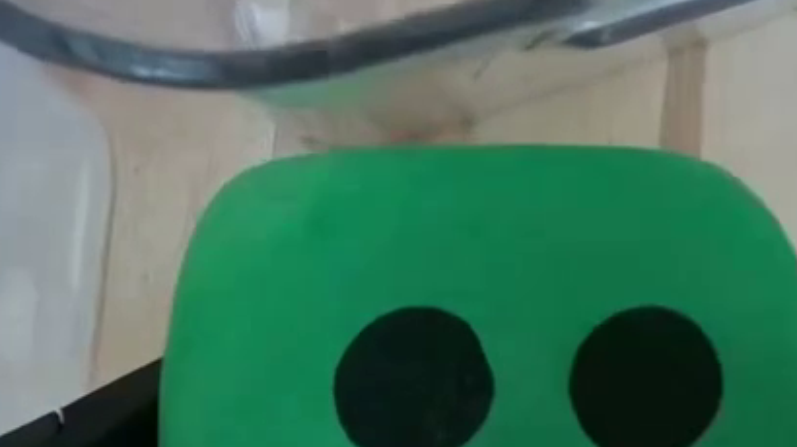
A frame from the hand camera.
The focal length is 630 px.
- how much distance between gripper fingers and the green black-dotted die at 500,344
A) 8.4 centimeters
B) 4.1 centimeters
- B
